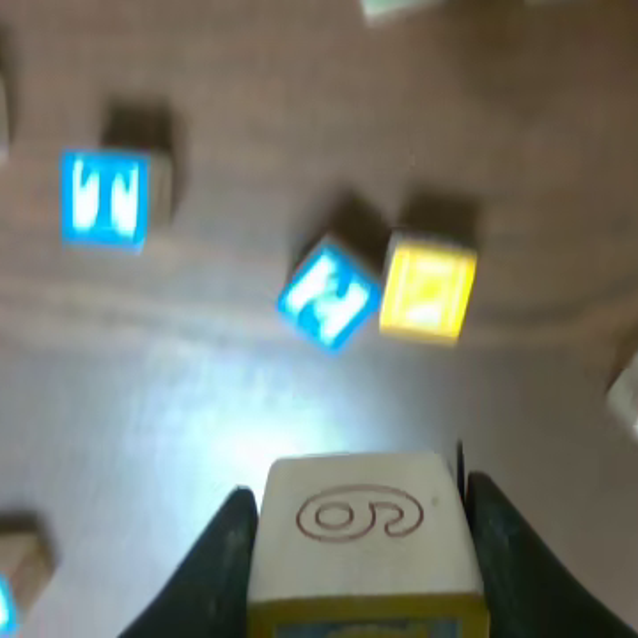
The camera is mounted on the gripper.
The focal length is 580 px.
Measured across, the yellow cube at [429, 266] comes to 3.0 centimeters.
Straight-line distance, the yellow cube at [429, 266] to the blue-faced cube at [332, 295]: 3.7 centimeters.
The blue-faced cube at [332, 295] has a width of 3.1 centimeters.
The camera sees the blue-faced cube at [332, 295] at a depth of 21.1 centimeters.
